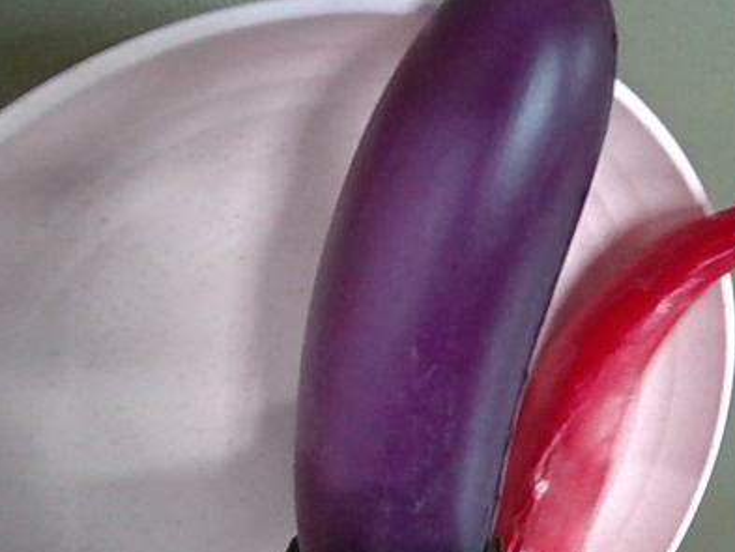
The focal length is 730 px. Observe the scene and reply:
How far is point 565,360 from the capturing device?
171 millimetres

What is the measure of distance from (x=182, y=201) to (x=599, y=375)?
0.101m

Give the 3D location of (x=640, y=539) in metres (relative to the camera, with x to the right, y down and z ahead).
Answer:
(0.079, 0.076, 0.199)

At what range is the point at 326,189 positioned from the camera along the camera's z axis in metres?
0.153

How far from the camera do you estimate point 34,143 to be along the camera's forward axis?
0.126 meters

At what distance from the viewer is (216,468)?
163 millimetres

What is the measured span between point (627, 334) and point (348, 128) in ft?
0.260

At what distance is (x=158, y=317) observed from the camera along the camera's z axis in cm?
14.9

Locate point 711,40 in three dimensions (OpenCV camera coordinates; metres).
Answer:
(0.088, -0.060, 0.179)

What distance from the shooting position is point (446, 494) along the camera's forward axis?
11.5 cm

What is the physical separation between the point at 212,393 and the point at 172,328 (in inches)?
0.68

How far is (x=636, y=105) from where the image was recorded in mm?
147

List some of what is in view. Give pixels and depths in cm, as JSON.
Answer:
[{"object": "red chili", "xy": [621, 371], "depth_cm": 16.8}, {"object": "eggplant", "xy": [453, 259], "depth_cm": 10.3}, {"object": "plate", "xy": [79, 352], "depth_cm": 14.5}]

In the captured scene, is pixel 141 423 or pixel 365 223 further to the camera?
pixel 141 423

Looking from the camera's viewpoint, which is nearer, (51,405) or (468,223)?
(468,223)

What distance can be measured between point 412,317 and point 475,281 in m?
0.011

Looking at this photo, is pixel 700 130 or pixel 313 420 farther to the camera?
pixel 700 130

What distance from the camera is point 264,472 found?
168mm
